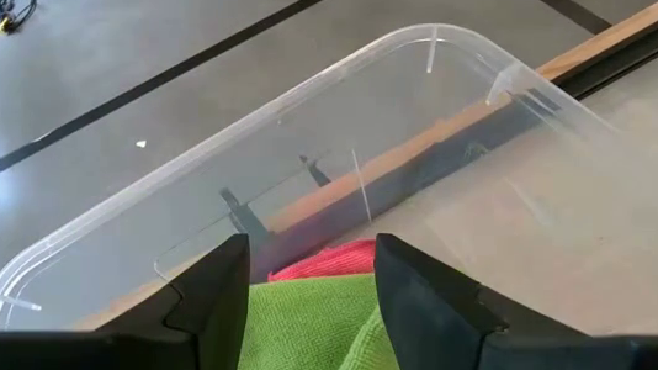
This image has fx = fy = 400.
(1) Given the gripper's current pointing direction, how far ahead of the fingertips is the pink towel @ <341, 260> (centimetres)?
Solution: 13.2
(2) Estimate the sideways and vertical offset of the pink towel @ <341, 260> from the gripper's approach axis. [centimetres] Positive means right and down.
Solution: [3.0, 8.0]
